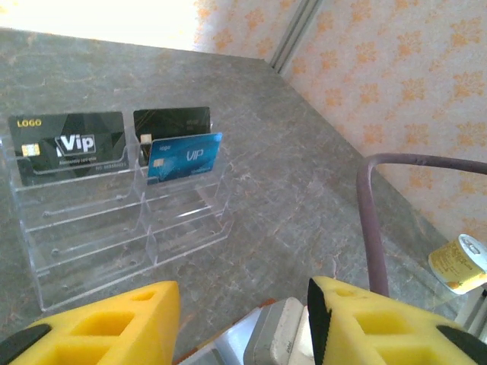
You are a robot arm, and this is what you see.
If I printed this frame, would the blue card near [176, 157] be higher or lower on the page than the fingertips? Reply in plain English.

The blue card near [176, 157] is higher in the frame.

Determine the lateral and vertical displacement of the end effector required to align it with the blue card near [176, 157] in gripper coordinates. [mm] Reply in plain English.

It's 70mm to the left and 39mm down.

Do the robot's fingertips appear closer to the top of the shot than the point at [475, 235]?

No.

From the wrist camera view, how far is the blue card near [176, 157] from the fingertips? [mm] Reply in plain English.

Estimated at 235mm.

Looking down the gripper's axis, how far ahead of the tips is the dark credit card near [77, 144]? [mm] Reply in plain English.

162mm more.

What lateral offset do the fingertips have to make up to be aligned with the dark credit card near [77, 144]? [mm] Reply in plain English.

Estimate: 137mm to the left.

